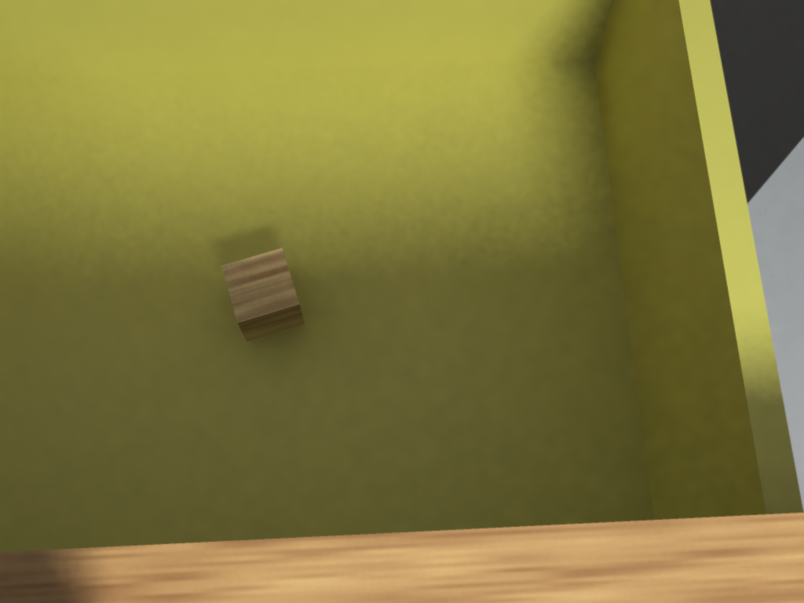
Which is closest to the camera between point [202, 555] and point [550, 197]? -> Point [202, 555].
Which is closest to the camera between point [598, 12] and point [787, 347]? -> Point [598, 12].
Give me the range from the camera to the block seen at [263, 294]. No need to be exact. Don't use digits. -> Two hundred eighty-six millimetres.
